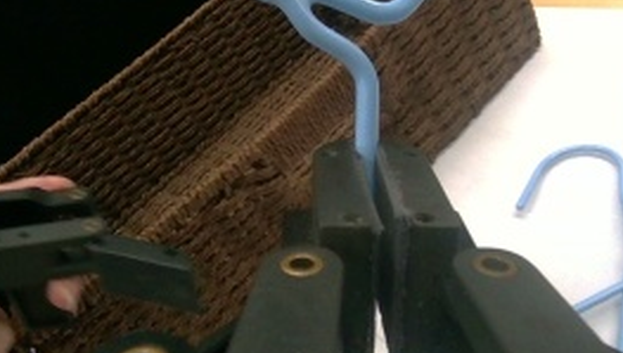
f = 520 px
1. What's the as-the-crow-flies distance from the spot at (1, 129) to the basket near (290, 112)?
979 mm
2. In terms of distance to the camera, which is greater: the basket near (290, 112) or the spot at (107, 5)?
the spot at (107, 5)
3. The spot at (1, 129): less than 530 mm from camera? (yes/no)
no
